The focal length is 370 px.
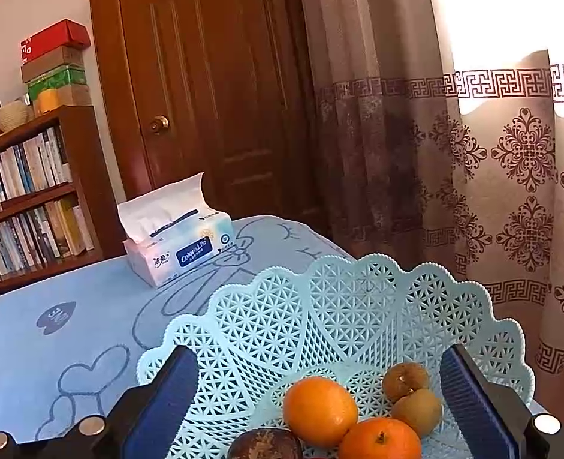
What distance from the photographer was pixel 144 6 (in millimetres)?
1148

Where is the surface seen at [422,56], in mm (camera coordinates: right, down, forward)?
(328, -426, 777)

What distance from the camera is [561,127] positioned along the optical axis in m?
0.338

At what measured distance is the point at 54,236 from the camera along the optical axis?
1.210m

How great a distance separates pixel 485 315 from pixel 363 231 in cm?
85.5

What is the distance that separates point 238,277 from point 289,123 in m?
1.036

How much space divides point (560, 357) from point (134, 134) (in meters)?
1.432

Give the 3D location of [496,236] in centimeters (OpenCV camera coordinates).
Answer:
(39.0, 0.7, 59.3)

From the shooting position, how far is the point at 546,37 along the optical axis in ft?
1.375

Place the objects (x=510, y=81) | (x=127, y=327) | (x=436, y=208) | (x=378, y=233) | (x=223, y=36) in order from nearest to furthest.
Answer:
(x=127, y=327)
(x=510, y=81)
(x=436, y=208)
(x=378, y=233)
(x=223, y=36)

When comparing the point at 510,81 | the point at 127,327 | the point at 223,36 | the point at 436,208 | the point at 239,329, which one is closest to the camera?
the point at 239,329

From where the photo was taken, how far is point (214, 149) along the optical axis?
1343 millimetres

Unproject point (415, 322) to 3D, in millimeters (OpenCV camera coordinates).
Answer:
(89, 62, 231)

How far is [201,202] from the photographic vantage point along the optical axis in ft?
1.629

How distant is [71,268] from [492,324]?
4.415ft

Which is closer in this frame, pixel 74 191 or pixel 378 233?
pixel 378 233

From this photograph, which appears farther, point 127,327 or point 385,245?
point 385,245

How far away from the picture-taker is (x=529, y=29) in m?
0.438

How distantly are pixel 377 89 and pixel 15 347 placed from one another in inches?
35.65

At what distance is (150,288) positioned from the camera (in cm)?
42.2

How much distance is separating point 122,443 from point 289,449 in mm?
120

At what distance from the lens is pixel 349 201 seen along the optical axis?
1030 mm

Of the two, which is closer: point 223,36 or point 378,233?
point 378,233
